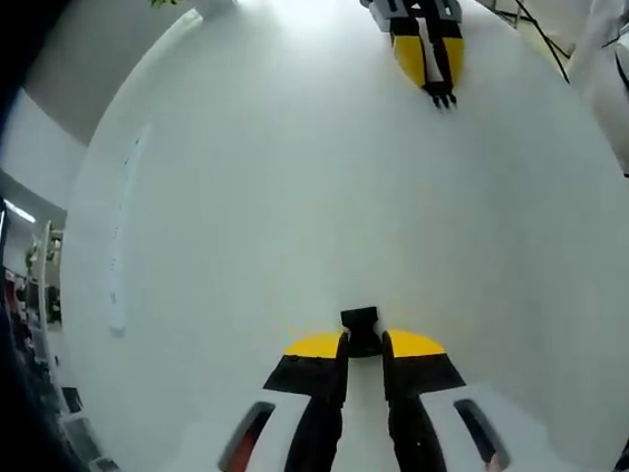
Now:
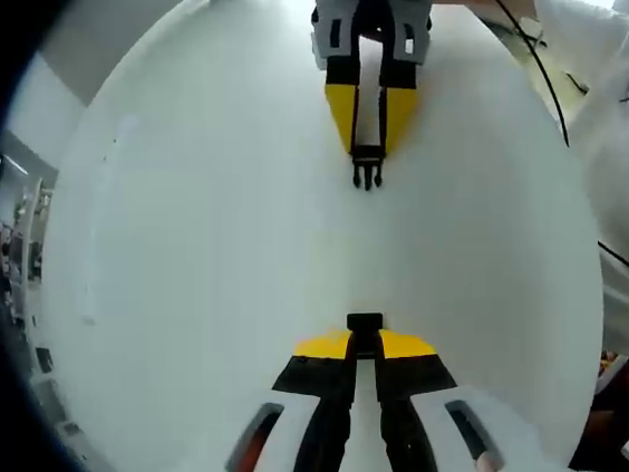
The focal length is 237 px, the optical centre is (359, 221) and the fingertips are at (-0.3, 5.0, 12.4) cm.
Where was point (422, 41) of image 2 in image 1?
[456, 7]
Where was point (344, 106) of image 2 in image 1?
[414, 52]
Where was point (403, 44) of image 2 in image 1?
[443, 9]
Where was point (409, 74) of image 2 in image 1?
[455, 29]
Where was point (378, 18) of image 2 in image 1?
out of view
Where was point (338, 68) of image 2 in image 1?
[401, 26]
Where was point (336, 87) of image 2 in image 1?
[405, 38]
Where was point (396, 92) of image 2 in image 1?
[450, 40]
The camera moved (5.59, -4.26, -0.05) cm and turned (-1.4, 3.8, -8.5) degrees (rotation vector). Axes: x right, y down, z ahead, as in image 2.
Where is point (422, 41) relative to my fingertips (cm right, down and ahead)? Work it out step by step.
In image 1: (456, 7)
Lens distortion: too large to triangulate
Depth by eye ≈ 13.2 cm
Right of the camera ≈ 4.6 cm
Down from the camera ≈ -13.1 cm
Offset = (right, down, depth) - fingertips = (4.6, -13.1, 13.2) - (-0.3, 5.0, 12.4) = (4.9, -18.1, 0.8) cm
Between the fingers? no
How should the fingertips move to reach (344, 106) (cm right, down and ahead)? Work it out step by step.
In image 1: (414, 52)
Lens distortion: too large to triangulate
Depth by eye ≈ 14.9 cm
Right of the camera ≈ -1.0 cm
Down from the camera ≈ -7.9 cm
Offset = (right, down, depth) - fingertips = (-1.0, -7.9, 14.9) - (-0.3, 5.0, 12.4) = (-0.7, -12.9, 2.5) cm
Between the fingers? no
